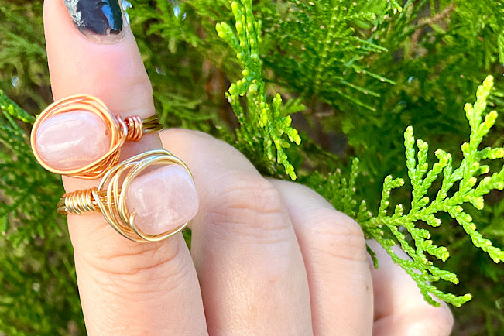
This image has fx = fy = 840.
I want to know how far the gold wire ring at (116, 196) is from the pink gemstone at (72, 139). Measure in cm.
1.3 centimetres
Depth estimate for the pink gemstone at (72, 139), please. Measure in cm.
15.8 centimetres
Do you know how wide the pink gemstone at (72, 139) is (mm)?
14 millimetres
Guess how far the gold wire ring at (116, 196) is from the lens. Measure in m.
0.161 metres
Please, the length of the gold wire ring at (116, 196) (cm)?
2.6 centimetres
